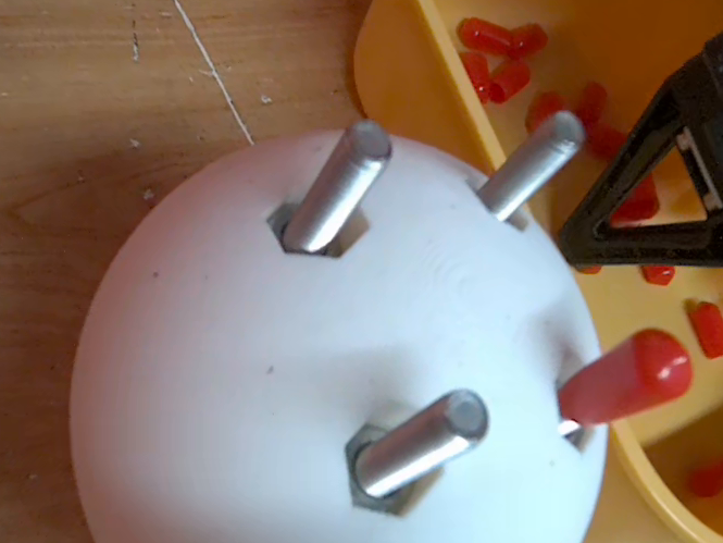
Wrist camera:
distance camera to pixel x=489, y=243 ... 5 inches
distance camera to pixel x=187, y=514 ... 5 inches
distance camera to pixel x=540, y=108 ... 13 inches
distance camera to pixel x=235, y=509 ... 4 inches
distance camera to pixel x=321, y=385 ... 4 inches
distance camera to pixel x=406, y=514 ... 4 inches
